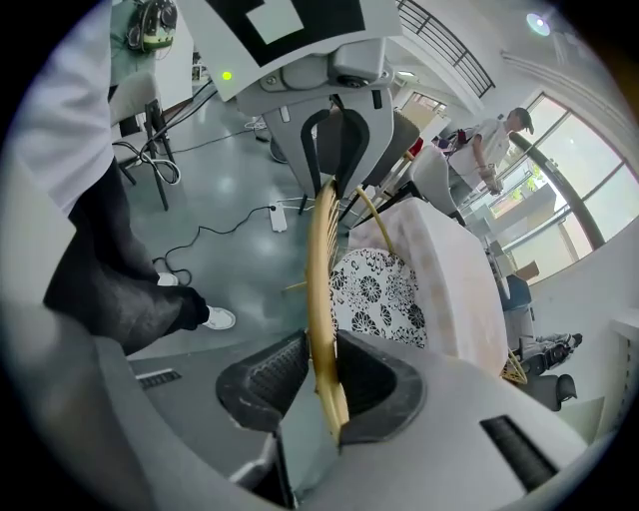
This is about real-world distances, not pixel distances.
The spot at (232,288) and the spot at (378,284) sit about 71.2 centimetres from each other.
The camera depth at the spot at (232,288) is 71.9 centimetres.
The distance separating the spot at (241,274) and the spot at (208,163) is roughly 100.9 centimetres.
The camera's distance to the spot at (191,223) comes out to 74.5 centimetres.
